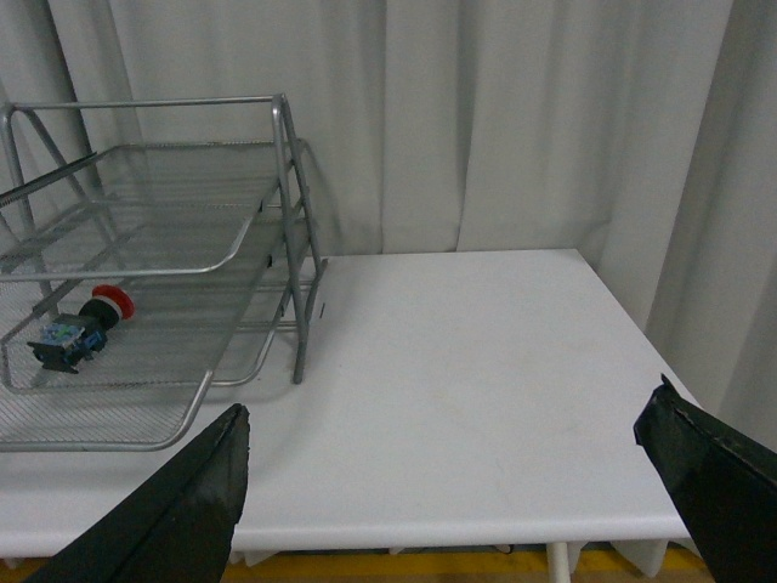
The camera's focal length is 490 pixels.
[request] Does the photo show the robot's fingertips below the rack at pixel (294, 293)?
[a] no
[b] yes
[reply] [b] yes
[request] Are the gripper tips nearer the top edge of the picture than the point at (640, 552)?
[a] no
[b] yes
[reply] [b] yes
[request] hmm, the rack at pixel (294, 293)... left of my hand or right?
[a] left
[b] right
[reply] [a] left
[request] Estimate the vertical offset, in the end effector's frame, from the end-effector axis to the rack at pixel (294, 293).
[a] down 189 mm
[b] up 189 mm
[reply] [a] down 189 mm
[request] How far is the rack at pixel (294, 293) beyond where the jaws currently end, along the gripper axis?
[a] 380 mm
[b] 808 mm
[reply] [a] 380 mm
